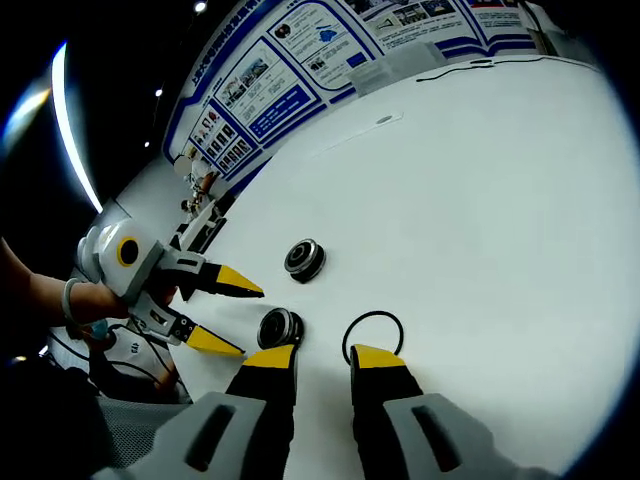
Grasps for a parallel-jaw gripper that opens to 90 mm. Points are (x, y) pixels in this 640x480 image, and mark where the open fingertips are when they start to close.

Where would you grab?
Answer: [[287, 285], [328, 240]]

